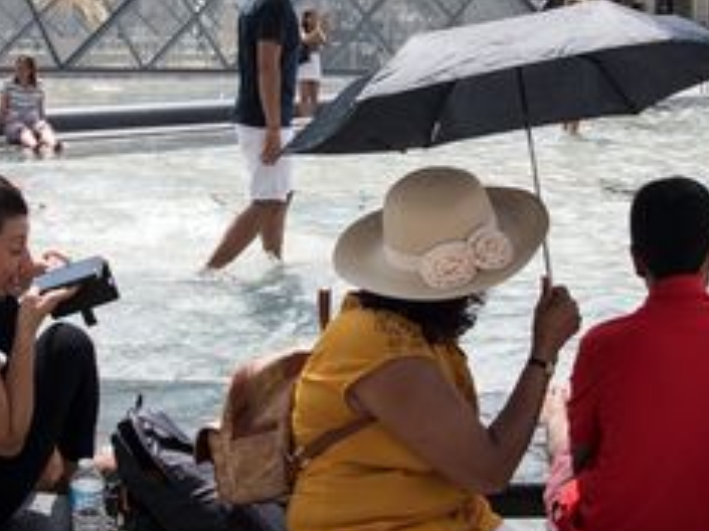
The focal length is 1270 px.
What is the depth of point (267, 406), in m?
2.01
